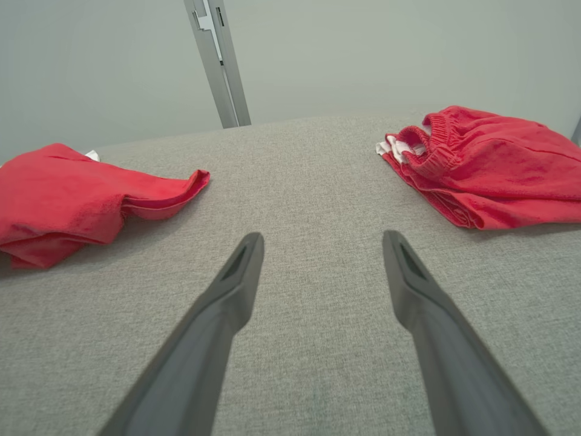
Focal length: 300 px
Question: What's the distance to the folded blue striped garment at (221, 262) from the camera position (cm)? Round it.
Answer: No folded blue striped garment visible.

